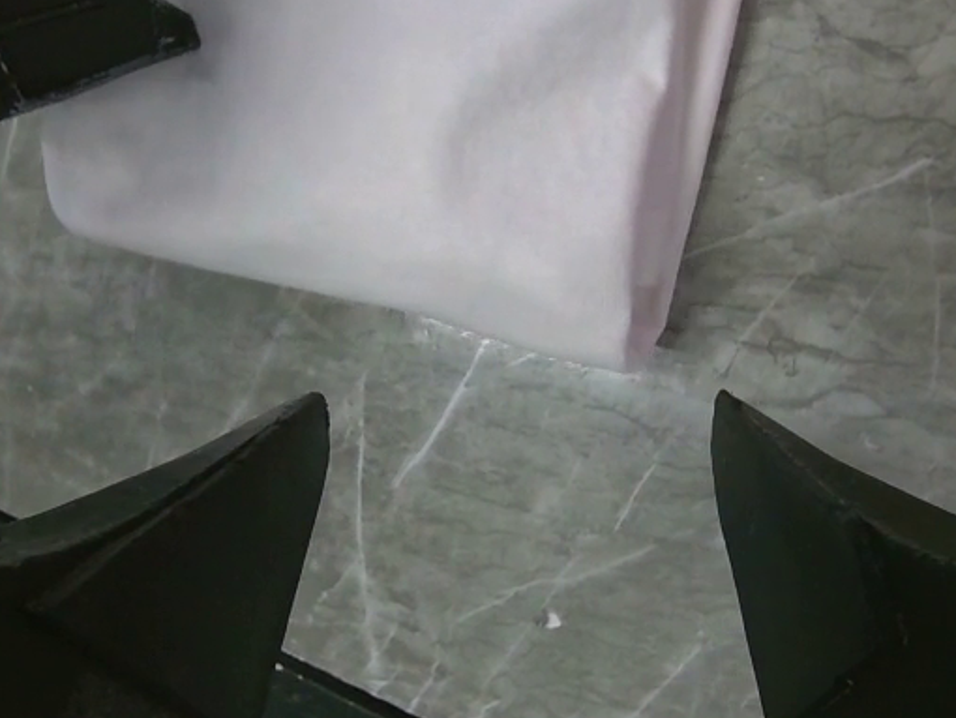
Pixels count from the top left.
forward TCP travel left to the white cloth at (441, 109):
11.5 cm
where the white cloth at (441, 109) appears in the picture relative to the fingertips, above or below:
above
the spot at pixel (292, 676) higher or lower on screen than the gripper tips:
lower
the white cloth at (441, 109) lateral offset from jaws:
left 2.7 cm
